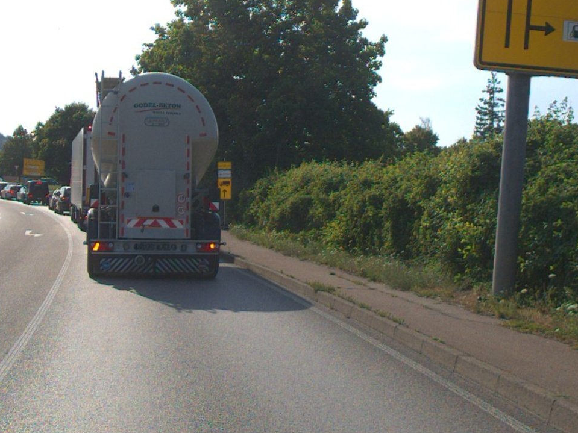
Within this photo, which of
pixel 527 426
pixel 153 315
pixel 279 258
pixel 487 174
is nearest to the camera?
pixel 527 426

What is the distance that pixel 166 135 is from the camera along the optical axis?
59.3ft

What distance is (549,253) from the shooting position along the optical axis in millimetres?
13173

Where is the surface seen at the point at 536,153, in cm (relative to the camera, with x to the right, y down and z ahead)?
(394, -97, 1602)

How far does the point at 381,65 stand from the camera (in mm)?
49746

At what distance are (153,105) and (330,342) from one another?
8.69 meters

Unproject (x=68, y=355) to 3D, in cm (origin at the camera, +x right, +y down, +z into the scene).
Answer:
(-213, 128, 928)

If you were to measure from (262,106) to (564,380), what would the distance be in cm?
3769

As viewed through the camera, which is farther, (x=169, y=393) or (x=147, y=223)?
(x=147, y=223)

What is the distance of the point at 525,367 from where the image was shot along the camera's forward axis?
844 cm

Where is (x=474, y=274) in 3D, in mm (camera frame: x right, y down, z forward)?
(2923, 876, 15821)

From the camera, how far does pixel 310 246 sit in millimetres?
24817

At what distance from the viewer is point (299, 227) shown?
96.2ft

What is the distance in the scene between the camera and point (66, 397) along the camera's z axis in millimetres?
7257

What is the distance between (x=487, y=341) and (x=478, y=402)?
2.40 metres

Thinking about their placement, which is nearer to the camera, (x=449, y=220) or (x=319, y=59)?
(x=449, y=220)

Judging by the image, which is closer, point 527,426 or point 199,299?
point 527,426

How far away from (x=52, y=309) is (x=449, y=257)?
23.3 feet

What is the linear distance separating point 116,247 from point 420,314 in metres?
7.40

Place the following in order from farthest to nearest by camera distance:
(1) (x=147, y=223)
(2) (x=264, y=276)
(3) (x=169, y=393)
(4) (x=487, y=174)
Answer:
(2) (x=264, y=276) → (1) (x=147, y=223) → (4) (x=487, y=174) → (3) (x=169, y=393)

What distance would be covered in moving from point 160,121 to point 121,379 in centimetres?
1057

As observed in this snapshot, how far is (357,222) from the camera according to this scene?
77.0 feet

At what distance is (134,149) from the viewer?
18.0m
